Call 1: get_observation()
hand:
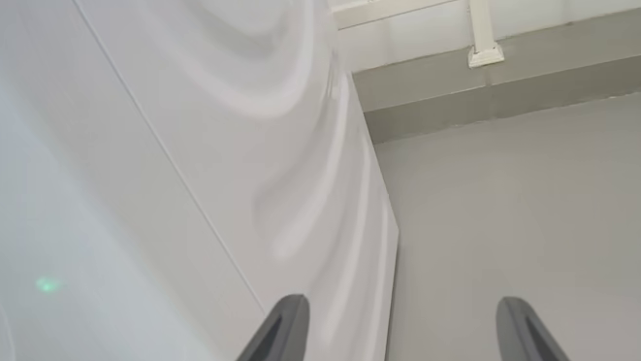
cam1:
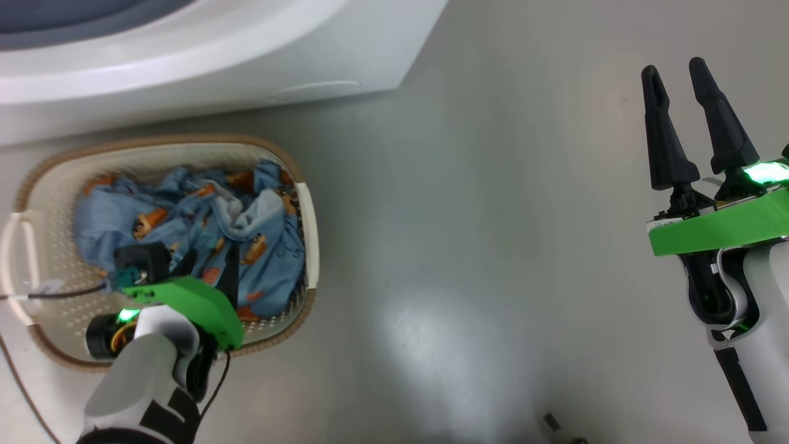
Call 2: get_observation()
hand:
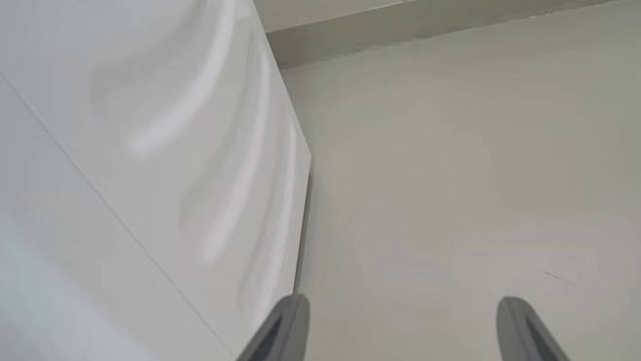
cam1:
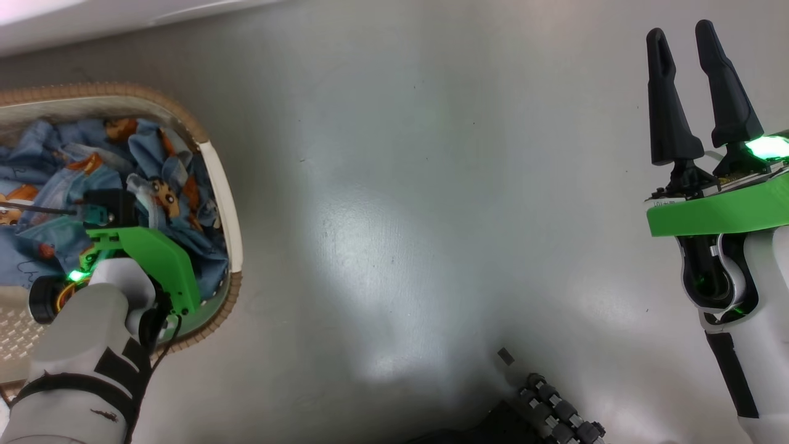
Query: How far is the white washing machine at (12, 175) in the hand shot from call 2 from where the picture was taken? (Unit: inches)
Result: 9.2 in.
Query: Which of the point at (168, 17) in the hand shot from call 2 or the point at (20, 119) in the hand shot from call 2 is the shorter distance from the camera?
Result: The point at (20, 119) in the hand shot from call 2.
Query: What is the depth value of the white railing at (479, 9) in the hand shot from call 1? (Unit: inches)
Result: 39.4 in.
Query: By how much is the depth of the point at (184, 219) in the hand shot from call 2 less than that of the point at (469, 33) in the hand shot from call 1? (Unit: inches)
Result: 29.6 in.
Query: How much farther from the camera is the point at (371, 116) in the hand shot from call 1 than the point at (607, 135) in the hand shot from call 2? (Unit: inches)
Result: 16.3 in.
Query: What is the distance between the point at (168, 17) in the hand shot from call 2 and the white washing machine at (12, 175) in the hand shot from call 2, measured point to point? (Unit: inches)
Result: 8.4 in.
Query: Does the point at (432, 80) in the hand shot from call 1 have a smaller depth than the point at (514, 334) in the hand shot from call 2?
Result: Nope.
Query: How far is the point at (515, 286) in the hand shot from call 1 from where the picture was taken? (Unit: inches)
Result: 23.1 in.
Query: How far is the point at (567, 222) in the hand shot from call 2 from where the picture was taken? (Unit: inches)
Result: 21.3 in.
